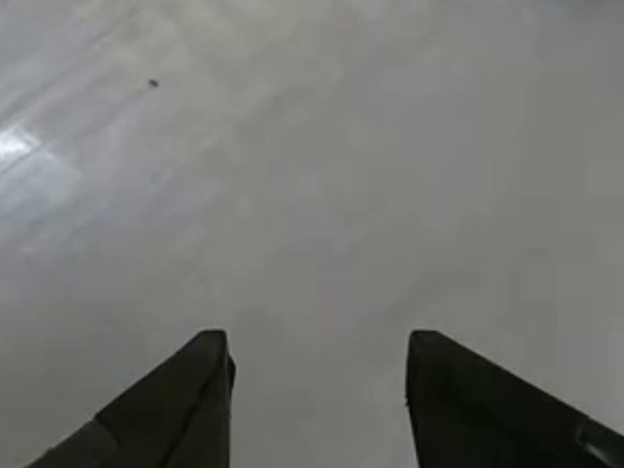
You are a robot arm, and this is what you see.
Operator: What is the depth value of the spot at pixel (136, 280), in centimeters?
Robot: 14.1 centimeters.
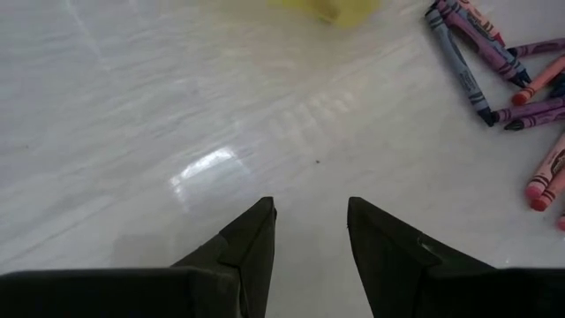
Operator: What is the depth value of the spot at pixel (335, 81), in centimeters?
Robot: 18.0 centimeters.
